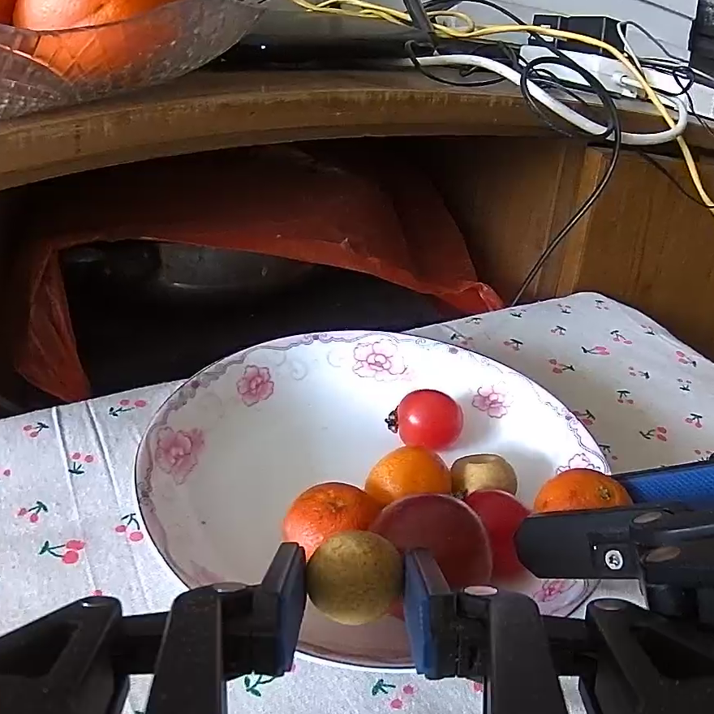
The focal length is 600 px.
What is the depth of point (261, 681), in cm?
18.0
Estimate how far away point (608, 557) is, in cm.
13.7
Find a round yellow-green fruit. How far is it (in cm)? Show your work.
Pixel: (352, 576)
Opposite edges: (354, 530), (354, 625)
Size in pixels = 625 - 530 = 95 px
True size ≈ 2.4 cm
Distance = focal length · true size / size in pixels = 600 · 2.4 / 95 = 15.2 cm
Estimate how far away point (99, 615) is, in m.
0.09
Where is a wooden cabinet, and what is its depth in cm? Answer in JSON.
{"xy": [190, 124], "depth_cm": 24.1}
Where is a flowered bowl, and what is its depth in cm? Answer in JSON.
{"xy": [178, 445], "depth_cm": 23.1}
